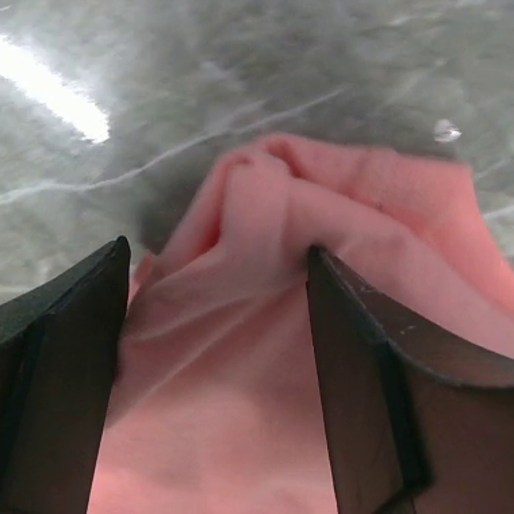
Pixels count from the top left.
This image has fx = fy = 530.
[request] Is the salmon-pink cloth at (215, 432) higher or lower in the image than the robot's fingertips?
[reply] lower
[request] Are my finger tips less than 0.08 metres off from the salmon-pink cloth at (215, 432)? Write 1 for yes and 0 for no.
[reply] 1
